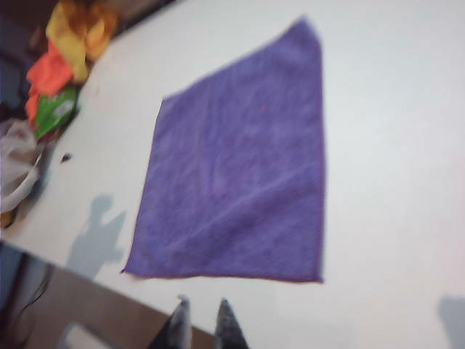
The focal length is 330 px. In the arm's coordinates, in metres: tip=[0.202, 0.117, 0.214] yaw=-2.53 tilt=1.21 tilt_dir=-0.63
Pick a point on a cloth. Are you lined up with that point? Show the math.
Cloth: pixel (247, 188)
Going straight down, the gripper lands at: (407, 346)
Offset right in the image ~ -0.126 m
Offset up in the image ~ 0.153 m
Image right, in the arm's axes = (cos(yaw), sin(yaw)) = (cos(-2.53), sin(-2.53)) = (-0.819, -0.574)
Image up, in the arm's axes = (-sin(yaw), cos(yaw)) = (0.574, -0.819)
Move = offset right * image right + offset up * image up = -0.126 * (-0.819, -0.574) + 0.153 * (0.574, -0.819) = (0.191, -0.053) m
Goal = tip + move = (0.202, 0.117) + (0.191, -0.053) = (0.393, 0.064) m
Distance to move = sqrt(0.191**2 + (-0.053)**2) = 0.198 m
Lined up (within 0.02 m)? 0.198 >= 0.02, so no
